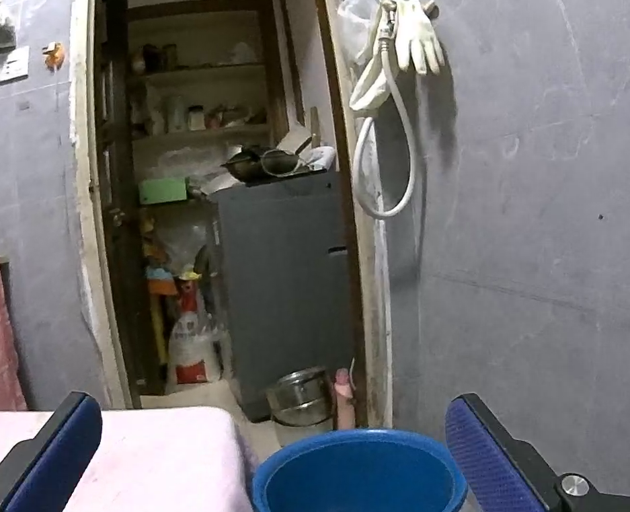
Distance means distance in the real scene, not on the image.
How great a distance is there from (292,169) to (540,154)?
108.2cm

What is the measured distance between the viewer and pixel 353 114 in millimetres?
932

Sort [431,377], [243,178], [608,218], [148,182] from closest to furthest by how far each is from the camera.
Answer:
[608,218]
[431,377]
[243,178]
[148,182]

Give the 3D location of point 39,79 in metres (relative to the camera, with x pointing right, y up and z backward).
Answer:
(-0.670, 0.457, -0.795)

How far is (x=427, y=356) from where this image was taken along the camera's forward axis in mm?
1074

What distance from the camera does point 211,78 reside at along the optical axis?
84.32 inches

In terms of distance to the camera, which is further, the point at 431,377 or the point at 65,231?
the point at 431,377

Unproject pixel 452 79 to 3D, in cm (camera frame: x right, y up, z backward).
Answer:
(30.5, 38.1, -80.9)

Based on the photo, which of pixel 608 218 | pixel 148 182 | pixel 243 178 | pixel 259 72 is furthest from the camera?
pixel 259 72

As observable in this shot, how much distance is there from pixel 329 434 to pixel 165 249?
1.698m

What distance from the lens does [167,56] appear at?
2.042 metres

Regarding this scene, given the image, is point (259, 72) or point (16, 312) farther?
point (259, 72)

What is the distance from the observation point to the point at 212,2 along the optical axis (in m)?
2.032

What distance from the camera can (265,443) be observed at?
1.254 m

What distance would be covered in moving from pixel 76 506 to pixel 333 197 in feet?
4.127

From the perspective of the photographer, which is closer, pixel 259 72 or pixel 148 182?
pixel 148 182

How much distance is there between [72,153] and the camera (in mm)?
843

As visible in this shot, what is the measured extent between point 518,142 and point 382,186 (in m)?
0.427

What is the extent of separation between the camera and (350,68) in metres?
1.022

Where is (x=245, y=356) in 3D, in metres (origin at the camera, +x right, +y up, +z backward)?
(-0.231, -0.339, -1.358)

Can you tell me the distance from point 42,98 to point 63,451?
1043mm

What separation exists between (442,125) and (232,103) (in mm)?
1605

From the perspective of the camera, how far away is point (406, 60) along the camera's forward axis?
2.523 feet
